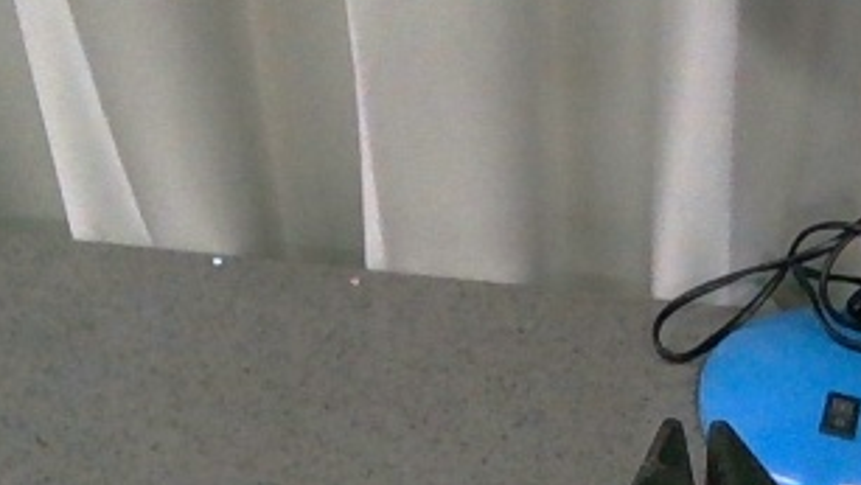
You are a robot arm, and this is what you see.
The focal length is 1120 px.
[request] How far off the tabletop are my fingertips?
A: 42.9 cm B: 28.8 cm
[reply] B
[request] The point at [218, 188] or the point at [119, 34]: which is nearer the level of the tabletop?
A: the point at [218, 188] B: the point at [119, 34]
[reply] A
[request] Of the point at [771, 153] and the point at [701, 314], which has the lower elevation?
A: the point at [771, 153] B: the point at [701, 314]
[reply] B
